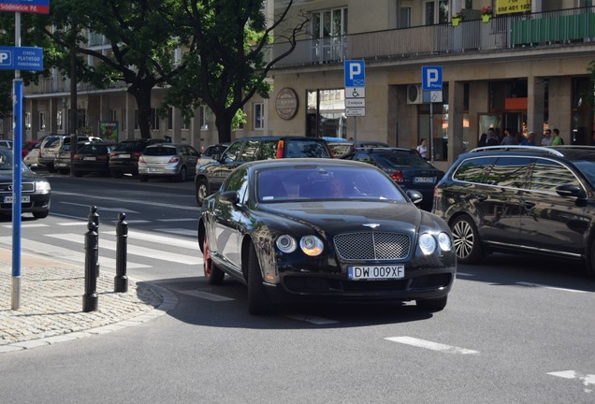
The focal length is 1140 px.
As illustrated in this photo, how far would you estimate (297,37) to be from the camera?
47938 mm

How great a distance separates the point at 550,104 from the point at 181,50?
36633 mm

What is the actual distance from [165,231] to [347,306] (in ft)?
31.8

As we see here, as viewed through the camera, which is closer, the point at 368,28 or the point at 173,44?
the point at 368,28

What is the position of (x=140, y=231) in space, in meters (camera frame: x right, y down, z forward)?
(-2.80, 0.53, 20.45)

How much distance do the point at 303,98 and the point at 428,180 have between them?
2238cm

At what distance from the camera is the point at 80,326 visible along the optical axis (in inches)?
385

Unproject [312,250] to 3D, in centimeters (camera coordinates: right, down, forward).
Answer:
(13, 42, 998)

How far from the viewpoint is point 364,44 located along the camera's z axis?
138 ft

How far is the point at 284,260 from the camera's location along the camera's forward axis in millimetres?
9992

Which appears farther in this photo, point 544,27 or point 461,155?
point 544,27

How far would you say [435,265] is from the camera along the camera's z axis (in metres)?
10.2

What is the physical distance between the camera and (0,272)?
1366cm

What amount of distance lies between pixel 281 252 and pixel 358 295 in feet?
2.55

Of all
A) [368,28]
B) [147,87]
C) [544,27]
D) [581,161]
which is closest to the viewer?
[581,161]

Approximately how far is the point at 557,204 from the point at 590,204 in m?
0.50

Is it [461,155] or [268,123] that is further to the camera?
[268,123]

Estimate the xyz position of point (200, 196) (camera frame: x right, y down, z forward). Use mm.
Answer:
(-2404, -128, 28422)

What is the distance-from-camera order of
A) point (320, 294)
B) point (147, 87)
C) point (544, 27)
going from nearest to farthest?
point (320, 294) < point (544, 27) < point (147, 87)

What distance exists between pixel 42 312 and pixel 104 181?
109 feet

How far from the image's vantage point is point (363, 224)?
10.1 meters

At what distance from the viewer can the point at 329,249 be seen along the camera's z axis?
32.6ft

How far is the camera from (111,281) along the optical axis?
13.0 metres
